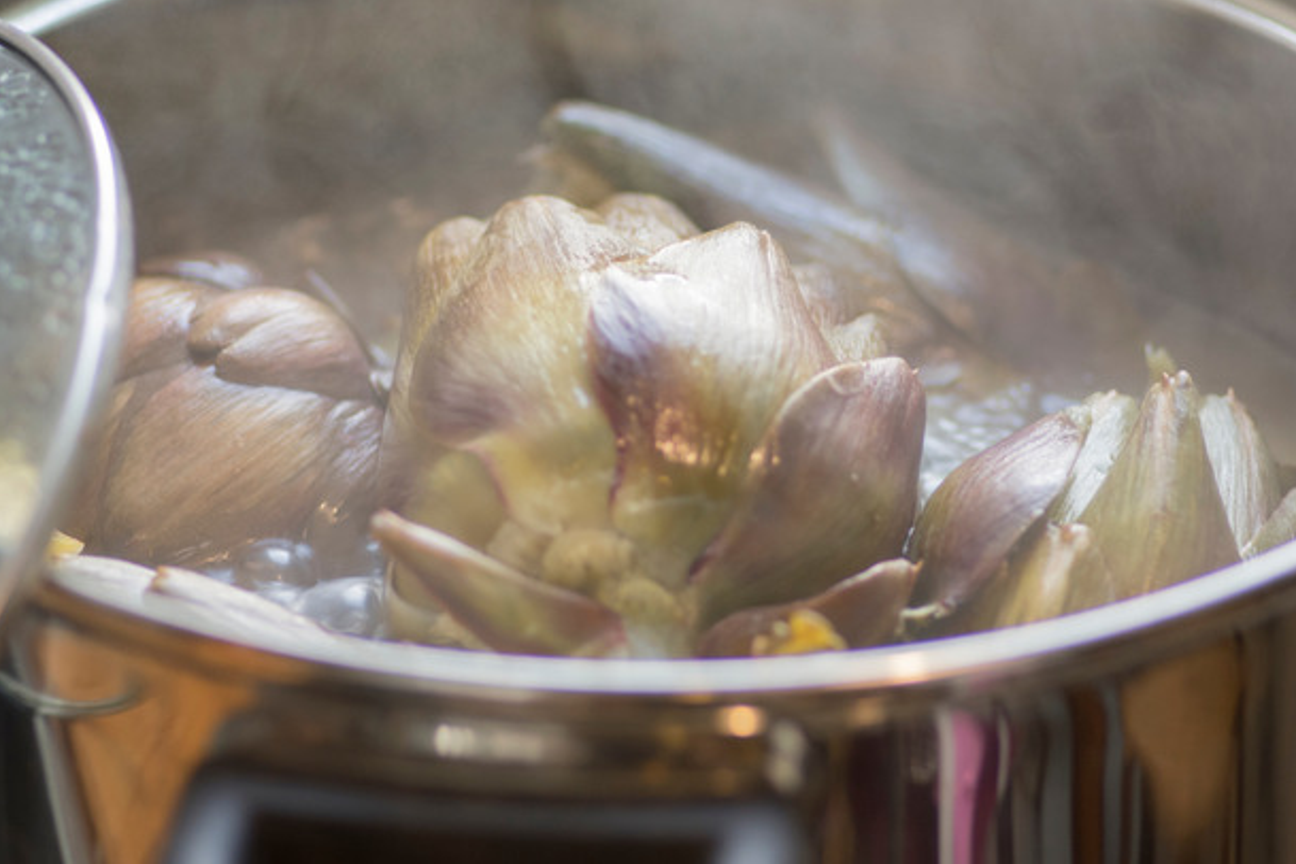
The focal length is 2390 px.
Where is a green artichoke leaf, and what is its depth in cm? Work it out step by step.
Location: (694, 377)
Opposite edges: (652, 547), (733, 224)
Size in pixels = √((733 - 652)² + (547 - 224)²) = 333 px
Real size ≈ 5.3 cm
Distance = focal length × real size / size in pixels = 2390 × 5.3 / 333 = 38.0 cm
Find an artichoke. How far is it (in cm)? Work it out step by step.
Location: (641, 443)
Opposite edges: (394, 388), (914, 503)
Size in pixels = √((914 - 394)² + (503 - 388)²) = 533 px
Real size ≈ 8.5 cm
Distance = focal length × real size / size in pixels = 2390 × 8.5 / 533 = 38.1 cm
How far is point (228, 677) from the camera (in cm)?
30.7
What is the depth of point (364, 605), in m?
0.41
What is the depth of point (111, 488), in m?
0.43
